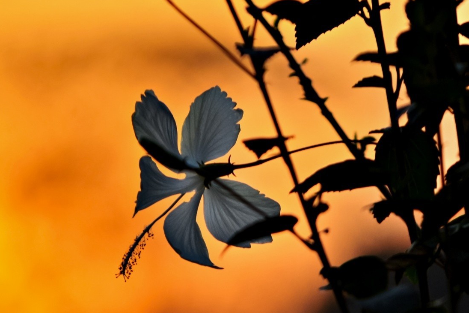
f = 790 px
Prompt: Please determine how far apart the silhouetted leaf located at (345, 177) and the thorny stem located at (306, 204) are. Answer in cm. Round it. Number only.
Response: 3

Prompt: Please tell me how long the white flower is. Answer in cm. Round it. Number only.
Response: 11

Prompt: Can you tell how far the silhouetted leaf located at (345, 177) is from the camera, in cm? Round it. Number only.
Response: 39

